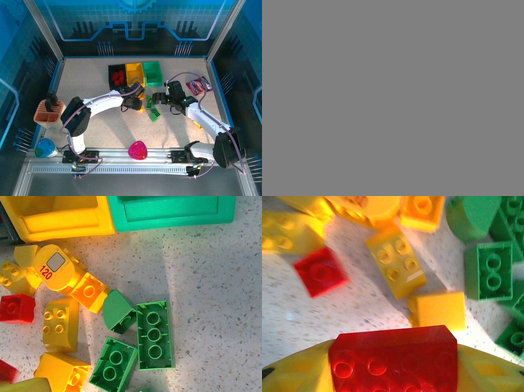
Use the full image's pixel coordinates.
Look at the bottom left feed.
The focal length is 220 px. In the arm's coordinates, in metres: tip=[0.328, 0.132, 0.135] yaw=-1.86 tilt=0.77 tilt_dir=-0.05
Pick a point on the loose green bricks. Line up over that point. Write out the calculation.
Loose green bricks: pixel (155, 334)
Spot straight below the gripper: (187, 379)
Gap right in the picture ≈ -0.027 m
Gap up in the picture ≈ 0.043 m
Picture right, in the arm's axes = (cos(yaw), sin(yaw)) = (cos(-1.86), sin(-1.86)) = (-0.285, -0.958)
Picture up, in the arm's axes = (-sin(yaw), cos(yaw)) = (0.958, -0.285)
Move = gap right × picture right + gap up × picture up = -0.027 × (-0.285, -0.958) + 0.043 × (0.958, -0.285) = (0.049, 0.014) m
New position = tip + move = (0.328, 0.132) + (0.049, 0.014) = (0.377, 0.146) m
Length of the move = √(0.049² + 0.014²) = 0.051 m
Lined up before the move (within 0.02 m)? 0.051 ≥ 0.02, so no
